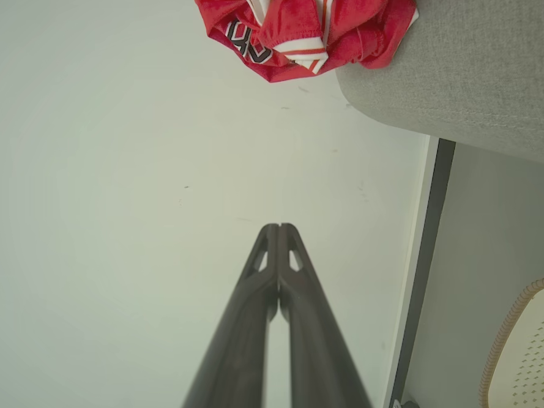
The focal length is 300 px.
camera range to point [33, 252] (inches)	26
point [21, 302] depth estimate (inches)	28
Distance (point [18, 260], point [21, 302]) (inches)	5
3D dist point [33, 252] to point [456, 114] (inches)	32
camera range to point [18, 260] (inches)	26
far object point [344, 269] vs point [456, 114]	point [344, 269]
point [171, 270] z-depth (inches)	28
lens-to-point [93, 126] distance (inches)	23
